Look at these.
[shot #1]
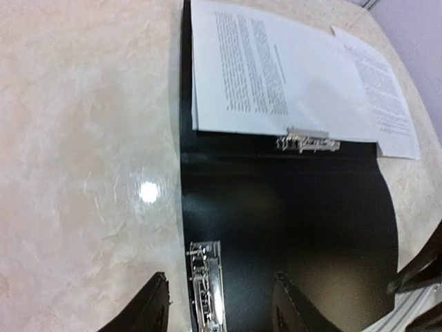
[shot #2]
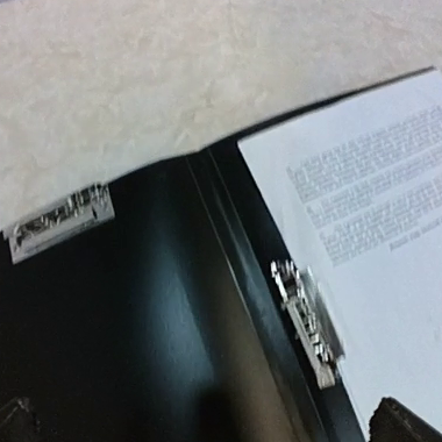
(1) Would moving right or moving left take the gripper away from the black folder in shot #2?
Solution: Right
